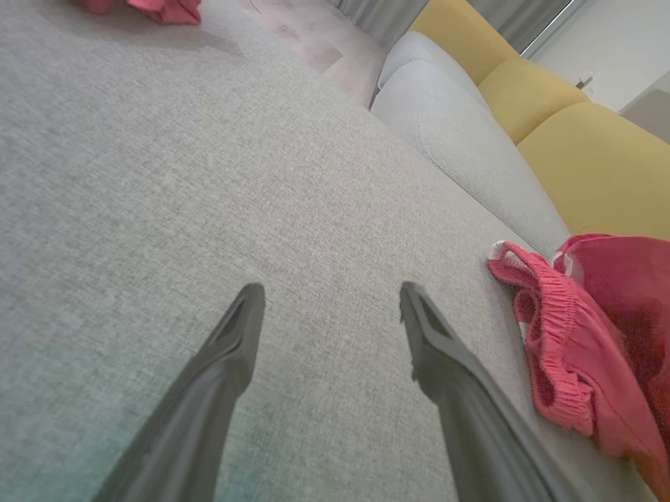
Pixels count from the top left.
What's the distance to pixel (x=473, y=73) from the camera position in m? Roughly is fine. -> 2.49 m
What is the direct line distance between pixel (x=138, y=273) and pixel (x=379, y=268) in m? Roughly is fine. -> 0.12 m
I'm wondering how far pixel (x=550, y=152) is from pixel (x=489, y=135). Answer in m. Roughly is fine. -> 0.54 m
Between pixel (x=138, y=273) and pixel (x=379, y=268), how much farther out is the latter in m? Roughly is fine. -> 0.07 m
